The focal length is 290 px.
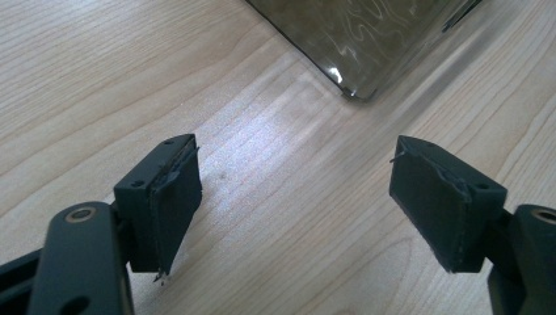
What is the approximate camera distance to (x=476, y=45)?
170 mm

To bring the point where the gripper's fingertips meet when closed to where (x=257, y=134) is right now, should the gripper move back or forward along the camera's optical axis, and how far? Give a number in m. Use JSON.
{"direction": "forward", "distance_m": 0.023}

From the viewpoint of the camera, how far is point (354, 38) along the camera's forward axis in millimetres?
127

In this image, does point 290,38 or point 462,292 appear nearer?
point 462,292

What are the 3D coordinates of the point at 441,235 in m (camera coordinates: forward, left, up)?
(0.078, -0.045, -0.021)

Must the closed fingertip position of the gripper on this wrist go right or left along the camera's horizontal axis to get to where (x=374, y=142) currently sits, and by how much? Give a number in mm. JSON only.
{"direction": "right", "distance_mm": 42}

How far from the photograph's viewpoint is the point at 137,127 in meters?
0.12

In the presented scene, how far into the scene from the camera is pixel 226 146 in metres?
0.13

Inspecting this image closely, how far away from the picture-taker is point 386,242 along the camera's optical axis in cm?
12.3

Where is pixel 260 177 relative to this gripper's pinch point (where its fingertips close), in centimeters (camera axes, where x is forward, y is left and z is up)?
(1.7, 1.2, -1.3)

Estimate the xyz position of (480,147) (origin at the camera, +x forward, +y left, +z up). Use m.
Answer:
(0.146, -0.104, 0.005)

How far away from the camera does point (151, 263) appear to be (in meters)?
0.07

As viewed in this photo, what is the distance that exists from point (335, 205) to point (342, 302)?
3.9 cm

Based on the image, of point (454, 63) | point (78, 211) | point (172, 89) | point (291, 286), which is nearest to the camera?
point (78, 211)

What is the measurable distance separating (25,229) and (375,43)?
156mm

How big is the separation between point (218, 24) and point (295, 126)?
6.9cm

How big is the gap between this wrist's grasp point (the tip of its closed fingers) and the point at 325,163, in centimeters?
3.0

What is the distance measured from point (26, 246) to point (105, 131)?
5.0 cm

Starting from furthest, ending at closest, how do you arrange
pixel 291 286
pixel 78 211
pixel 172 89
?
pixel 172 89
pixel 291 286
pixel 78 211

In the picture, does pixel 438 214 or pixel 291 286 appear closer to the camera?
pixel 438 214

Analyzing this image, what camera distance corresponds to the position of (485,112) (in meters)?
0.15

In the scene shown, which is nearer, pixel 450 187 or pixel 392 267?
pixel 450 187

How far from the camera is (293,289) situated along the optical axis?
0.366ft

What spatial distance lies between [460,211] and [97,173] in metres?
0.13

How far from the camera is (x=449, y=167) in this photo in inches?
3.02

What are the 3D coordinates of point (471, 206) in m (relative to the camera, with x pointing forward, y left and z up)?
(0.067, -0.046, -0.012)

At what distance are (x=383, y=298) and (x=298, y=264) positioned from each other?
3.7 centimetres
